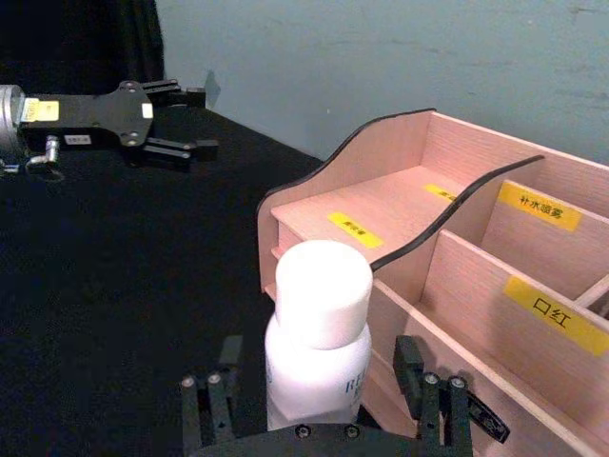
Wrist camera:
Looking at this photo, what's the depth of point 341,407?
=> 5.8 in
Distance of point 470,51 from camera < 26 in?
=> yep
Quick one: depth of point 90,346?
=> 11.0 in
